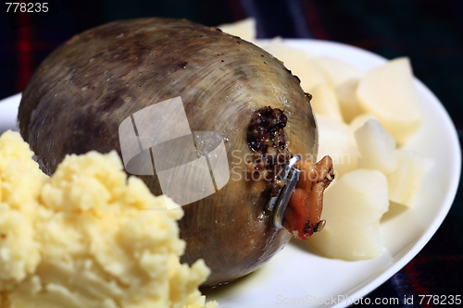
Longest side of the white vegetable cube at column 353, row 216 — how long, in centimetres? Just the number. 3.4
